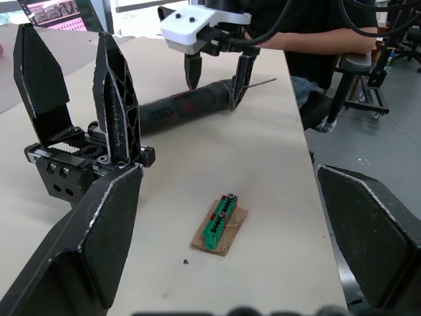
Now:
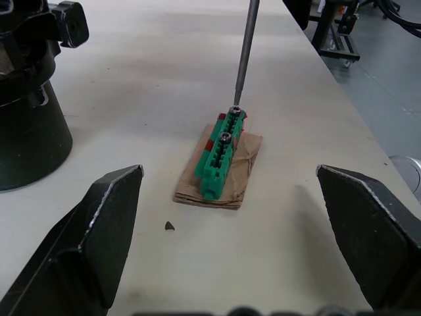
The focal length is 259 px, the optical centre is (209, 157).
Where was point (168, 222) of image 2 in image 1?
[185, 259]
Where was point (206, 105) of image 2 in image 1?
[217, 185]
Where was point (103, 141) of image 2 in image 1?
[153, 207]
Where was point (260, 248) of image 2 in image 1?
[233, 280]
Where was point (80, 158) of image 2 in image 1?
[140, 216]
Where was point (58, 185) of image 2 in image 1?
hidden
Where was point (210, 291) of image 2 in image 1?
[202, 299]
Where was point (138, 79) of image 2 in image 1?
[176, 162]
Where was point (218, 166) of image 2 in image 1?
[215, 232]
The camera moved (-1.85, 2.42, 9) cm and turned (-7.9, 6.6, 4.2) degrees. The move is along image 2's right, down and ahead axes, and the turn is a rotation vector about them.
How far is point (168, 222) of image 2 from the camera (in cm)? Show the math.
In image 1: (185, 259)
Lens distortion: small
Corrected for the turn = (185, 259) rotated by (7.9, -6.6, -4.2) degrees = (162, 223)
Parallax in x = 162 - 168 = -6 px, too small to triangulate
Depth ~ 9.9 cm
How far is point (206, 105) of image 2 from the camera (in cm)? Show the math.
In image 1: (217, 185)
Lens distortion: small
Corrected for the turn = (217, 185) rotated by (7.9, -6.6, -4.2) degrees = (188, 150)
Parallax in y = 150 - 105 = 45 px
Pixels from centre = 150 - 157 = -7 px
Depth = (focal length * move down - pixels from centre * move ahead) / parallax = (259 * 2.42 - (-7) * 9) / 45 = (626.78 - (-63)) / 45 = 689.78 / 45 = 15.3 cm
